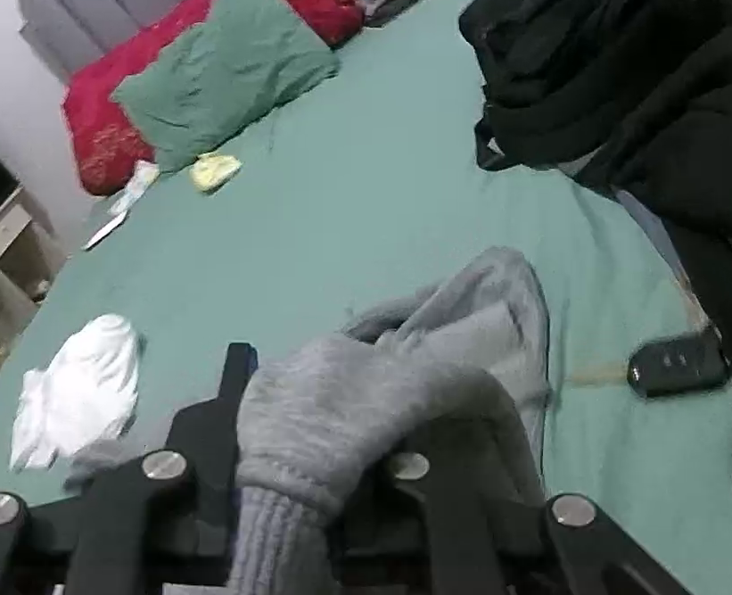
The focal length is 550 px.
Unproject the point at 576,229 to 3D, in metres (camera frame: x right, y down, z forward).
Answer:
(0.179, -0.051, 0.436)

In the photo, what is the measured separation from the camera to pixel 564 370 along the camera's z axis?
0.36m

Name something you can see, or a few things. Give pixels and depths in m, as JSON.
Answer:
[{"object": "black bag", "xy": [585, 37], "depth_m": 0.427}, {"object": "red blanket", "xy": [112, 117], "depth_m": 1.533}, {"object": "car key", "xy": [678, 367], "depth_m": 0.299}]

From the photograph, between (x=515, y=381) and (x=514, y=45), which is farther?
(x=514, y=45)

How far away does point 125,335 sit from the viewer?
0.72 metres

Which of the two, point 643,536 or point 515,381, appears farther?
point 515,381

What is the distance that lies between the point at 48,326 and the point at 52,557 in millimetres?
1251

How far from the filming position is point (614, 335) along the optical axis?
35.1 centimetres

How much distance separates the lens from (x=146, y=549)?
0.07 meters

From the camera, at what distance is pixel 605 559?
0.07m

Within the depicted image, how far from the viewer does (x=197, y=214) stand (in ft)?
3.42

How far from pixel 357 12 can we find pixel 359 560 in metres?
1.43

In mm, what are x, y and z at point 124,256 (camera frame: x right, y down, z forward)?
(-545, -84, 1154)

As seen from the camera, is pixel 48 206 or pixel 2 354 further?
pixel 48 206

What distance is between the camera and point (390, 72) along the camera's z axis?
37.82 inches

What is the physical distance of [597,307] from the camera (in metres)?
0.38

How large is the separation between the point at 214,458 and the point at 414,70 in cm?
92.5

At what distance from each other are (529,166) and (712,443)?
34.9cm
